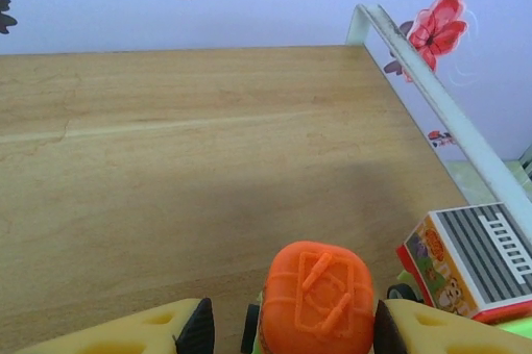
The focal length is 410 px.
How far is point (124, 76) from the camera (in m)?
0.183
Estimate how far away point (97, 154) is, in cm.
15.2
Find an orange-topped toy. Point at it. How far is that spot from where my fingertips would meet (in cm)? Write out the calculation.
Where the fingertips would meet: at (294, 293), depth ~ 9.5 cm
Orange-topped toy: at (316, 313), depth ~ 8.6 cm
Forward = object depth - fingertip depth = 8.6 - 9.5 = -0.9 cm
Right of the fingertips ~ 0.5 cm
Down from the fingertips ~ 0.2 cm
Straight-line distance = sqrt(forward**2 + right**2 + down**2) = sqrt((-0.9)**2 + 0.5**2 + 0.2**2) = 1.0 cm
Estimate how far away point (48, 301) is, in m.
0.116
